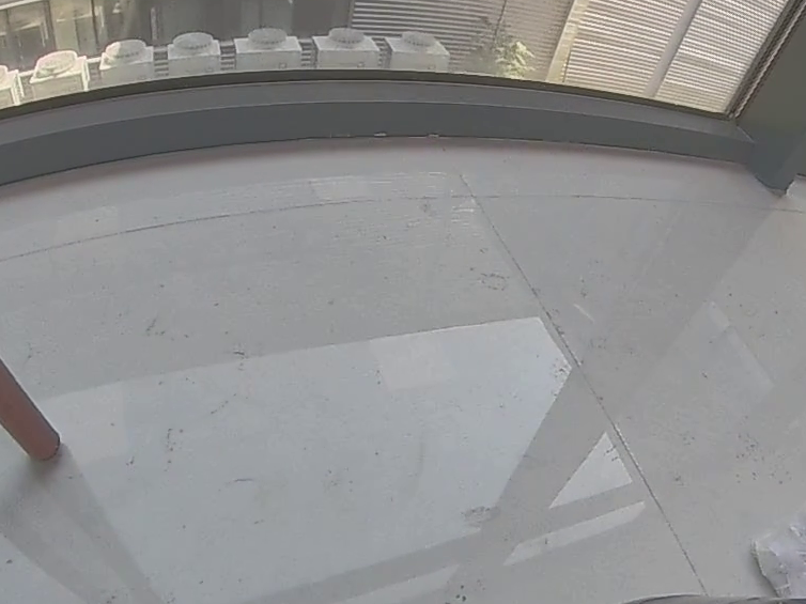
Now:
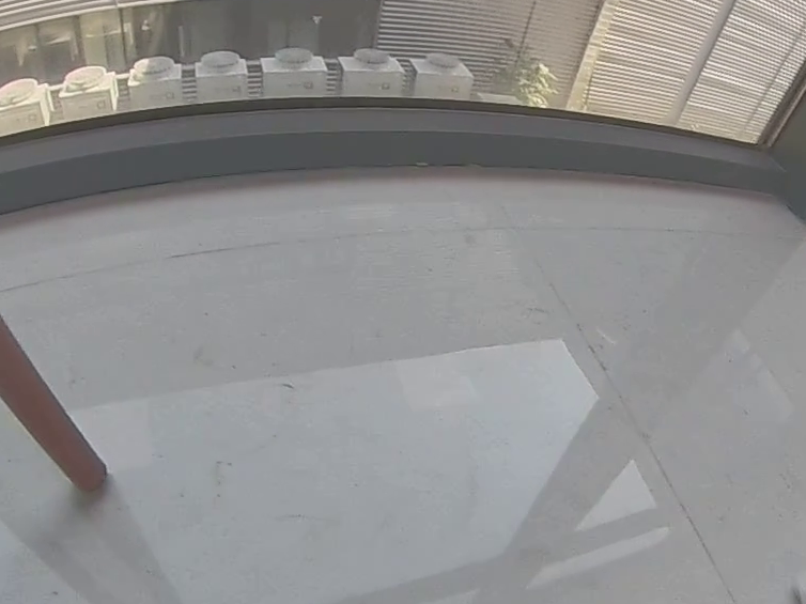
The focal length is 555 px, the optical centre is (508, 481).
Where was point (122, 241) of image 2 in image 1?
[86, 216]
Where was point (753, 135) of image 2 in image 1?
[722, 106]
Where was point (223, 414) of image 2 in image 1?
[180, 382]
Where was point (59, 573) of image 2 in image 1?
[17, 540]
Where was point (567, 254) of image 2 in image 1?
[531, 225]
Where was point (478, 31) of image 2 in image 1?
[455, 11]
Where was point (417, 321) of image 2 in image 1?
[376, 289]
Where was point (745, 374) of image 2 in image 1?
[711, 343]
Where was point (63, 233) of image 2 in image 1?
[29, 210]
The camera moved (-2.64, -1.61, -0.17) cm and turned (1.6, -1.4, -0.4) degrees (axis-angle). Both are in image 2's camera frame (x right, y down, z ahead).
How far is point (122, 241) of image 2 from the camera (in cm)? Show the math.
Match in image 1: (86, 216)
Lens distortion: too large to triangulate
Depth by eye ≈ 48.2 cm
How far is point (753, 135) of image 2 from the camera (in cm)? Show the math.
Match in image 1: (722, 106)
Lens distortion: too large to triangulate
Depth by eye ≈ 90.0 cm
